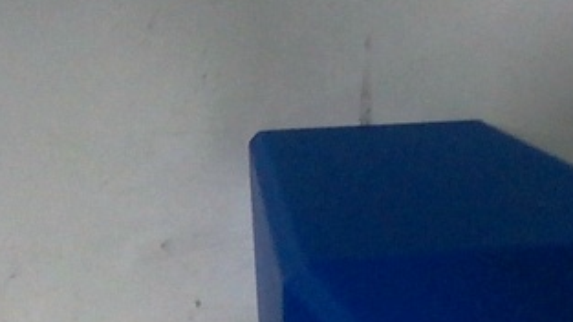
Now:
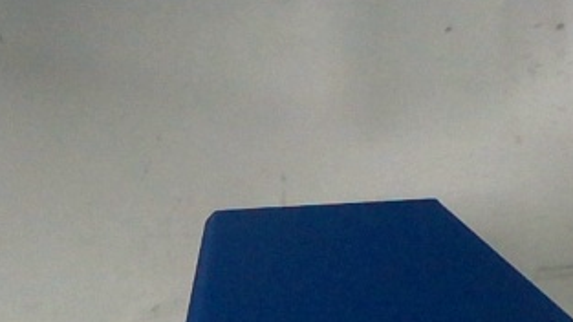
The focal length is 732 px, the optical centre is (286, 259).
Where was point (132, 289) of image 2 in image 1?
[132, 216]
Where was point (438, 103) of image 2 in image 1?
out of view
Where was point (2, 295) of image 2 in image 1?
out of view
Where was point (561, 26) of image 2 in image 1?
out of view
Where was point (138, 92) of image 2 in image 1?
out of view
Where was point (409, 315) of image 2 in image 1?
on the gripper
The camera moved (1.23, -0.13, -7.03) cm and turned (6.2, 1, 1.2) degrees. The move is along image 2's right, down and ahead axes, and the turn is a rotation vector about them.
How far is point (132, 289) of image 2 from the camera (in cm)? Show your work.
Match in image 1: (132, 216)
Lens distortion: small
Corrected for the turn = (132, 216) rotated by (-6.2, -1, -1.2) degrees = (119, 299)
Parallax in x = 119 - 132 = -13 px
Pixels from centre = 119 - 286 = -167 px
Depth = (focal length · move right - pixels from centre · move ahead) / parallax = (732 · 1.23 - (-167) · (-7.03)) / (-13) = (900.36 - 1174.01) / (-13) = -273.65 / (-13) = 21.0 cm
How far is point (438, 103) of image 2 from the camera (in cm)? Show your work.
Match in image 1: out of view, so can't triangulate
Estimated depth ≈ 20.8 cm
